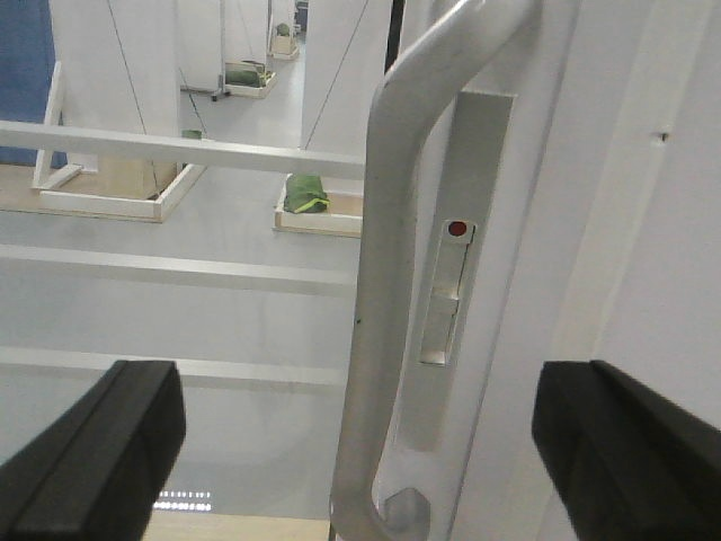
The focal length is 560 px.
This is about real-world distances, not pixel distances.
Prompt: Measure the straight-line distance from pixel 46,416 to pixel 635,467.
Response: Measured in 3D, the distance from pixel 46,416 to pixel 635,467 is 13.4 inches.

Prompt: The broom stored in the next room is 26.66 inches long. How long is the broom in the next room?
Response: 26.66 inches

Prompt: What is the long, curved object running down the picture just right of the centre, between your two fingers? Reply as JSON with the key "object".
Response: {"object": "handle"}

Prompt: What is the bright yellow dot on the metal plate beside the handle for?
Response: The dot is red, not yellow; its purpose isn't clear.

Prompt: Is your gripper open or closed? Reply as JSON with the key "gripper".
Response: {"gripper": "open"}

